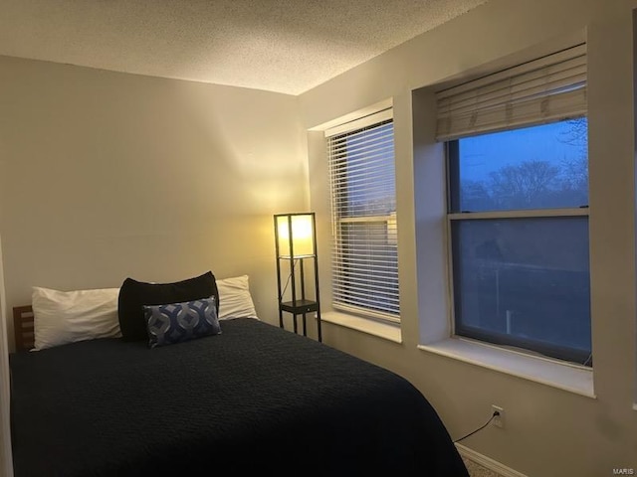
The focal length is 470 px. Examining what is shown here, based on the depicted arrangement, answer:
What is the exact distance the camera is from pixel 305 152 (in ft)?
12.3

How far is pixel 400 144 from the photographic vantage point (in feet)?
9.16

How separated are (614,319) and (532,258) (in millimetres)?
596

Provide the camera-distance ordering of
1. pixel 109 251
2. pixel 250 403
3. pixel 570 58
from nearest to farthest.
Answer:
pixel 250 403
pixel 570 58
pixel 109 251

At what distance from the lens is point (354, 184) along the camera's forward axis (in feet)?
11.8

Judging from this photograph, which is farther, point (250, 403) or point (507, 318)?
point (507, 318)

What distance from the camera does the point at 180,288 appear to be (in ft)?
9.30

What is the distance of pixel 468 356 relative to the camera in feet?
8.15

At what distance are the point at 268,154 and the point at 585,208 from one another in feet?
7.43

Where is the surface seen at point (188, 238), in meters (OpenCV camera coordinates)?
(-0.91, 0.00, 3.28)

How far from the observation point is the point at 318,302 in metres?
3.46

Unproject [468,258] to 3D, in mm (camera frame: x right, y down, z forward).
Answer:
(877, 119, 2736)

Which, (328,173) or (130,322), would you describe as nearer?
(130,322)

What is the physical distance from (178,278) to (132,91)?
1.28m

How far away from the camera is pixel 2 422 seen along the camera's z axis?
0.54 meters

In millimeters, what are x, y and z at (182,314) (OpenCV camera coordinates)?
(-761, 426, 2617)

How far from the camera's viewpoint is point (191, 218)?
130 inches

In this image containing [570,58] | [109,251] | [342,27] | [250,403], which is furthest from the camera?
[109,251]

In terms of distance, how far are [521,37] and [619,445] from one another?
176 cm

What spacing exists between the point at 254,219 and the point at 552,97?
2162mm

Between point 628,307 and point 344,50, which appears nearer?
point 628,307

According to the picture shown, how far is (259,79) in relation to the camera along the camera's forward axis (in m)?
3.31

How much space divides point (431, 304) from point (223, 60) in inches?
77.5
